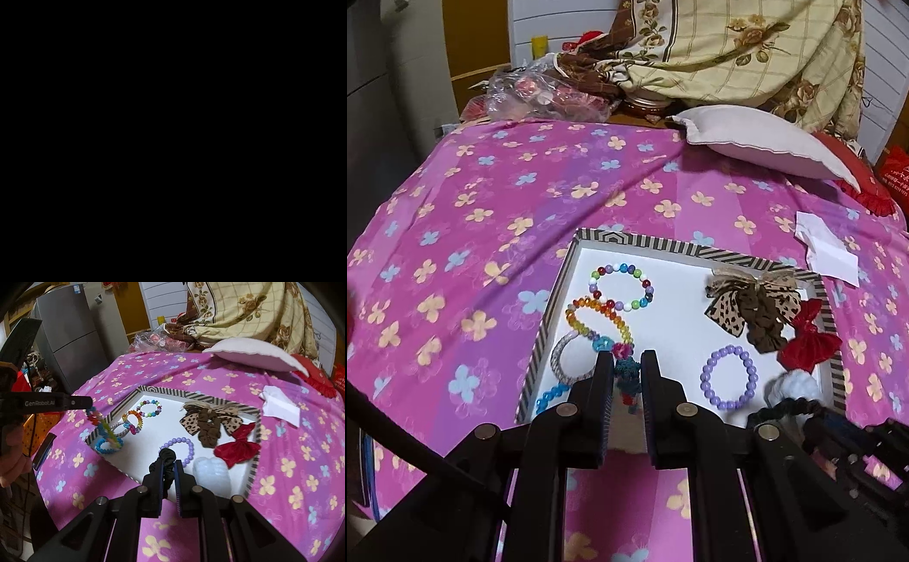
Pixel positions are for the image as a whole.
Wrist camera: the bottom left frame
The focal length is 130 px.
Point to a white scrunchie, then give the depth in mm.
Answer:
[212,471], 164 mm

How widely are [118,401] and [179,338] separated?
640 millimetres

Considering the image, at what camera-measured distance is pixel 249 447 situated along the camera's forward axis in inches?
7.36

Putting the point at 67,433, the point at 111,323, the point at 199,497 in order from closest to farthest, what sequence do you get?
the point at 199,497 → the point at 67,433 → the point at 111,323

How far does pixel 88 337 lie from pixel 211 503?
1543 mm

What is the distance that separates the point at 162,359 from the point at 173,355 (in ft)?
0.252

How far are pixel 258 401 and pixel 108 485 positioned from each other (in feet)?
1.378

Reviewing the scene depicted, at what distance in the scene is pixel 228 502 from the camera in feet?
0.222

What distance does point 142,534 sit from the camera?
156 mm

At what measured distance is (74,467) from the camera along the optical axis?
0.264 metres

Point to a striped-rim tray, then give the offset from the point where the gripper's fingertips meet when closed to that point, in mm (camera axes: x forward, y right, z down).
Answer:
[172,391], offset (199, 15, -134)

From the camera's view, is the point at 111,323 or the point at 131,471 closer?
the point at 131,471

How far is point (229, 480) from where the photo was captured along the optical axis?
156 mm

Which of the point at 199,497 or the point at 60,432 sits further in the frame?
the point at 60,432

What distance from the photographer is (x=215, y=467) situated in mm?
168

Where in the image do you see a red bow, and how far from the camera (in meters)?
(237, 447), 0.202 meters

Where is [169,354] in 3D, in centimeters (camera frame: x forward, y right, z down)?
(66.8, 1.4, -43.0)

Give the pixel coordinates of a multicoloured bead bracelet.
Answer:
(101,425)

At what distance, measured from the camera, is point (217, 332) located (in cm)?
59.7

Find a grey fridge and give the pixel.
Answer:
(69,331)

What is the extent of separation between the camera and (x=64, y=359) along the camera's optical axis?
0.799 m

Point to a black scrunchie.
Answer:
[167,454]

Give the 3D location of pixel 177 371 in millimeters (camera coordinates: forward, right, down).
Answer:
(447, 39, -211)
